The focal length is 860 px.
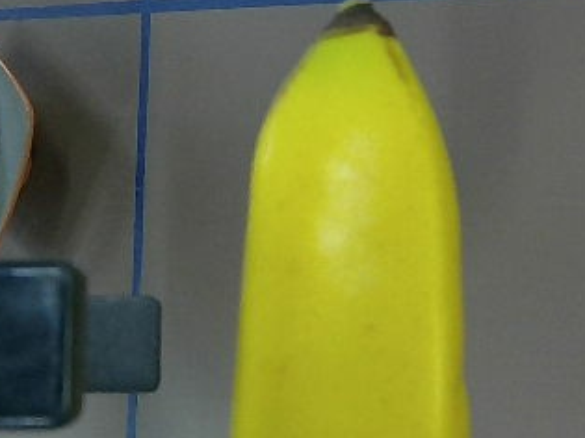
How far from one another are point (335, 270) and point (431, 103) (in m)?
0.374

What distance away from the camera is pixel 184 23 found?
61.1 cm

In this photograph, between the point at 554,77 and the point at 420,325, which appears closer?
the point at 420,325

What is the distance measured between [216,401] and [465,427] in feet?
1.646

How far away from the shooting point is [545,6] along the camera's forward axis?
445 mm

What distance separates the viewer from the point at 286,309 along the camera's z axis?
0.132 meters

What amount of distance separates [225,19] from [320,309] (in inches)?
19.01

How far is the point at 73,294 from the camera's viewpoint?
0.117 meters

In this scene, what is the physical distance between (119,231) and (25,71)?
0.593 ft

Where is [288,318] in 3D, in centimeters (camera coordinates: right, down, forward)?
(-0.1, 1.5, 13.2)

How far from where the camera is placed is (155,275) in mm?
646

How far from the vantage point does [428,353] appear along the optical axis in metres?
0.128

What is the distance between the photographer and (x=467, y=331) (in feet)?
1.591

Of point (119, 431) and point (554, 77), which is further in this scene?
point (119, 431)

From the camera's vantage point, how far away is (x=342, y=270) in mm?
131

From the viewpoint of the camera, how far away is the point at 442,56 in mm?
484

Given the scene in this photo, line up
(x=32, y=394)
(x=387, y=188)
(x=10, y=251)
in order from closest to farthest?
(x=32, y=394)
(x=387, y=188)
(x=10, y=251)

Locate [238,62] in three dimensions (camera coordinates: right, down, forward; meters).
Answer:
(-0.037, -0.107, 0.581)

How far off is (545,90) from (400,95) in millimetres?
331

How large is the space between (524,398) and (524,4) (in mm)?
210

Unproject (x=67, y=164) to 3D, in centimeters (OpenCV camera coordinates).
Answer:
(-18.6, -4.5, 70.6)

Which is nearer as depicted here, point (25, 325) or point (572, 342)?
point (25, 325)

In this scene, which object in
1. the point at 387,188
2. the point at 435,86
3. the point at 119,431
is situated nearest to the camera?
the point at 387,188
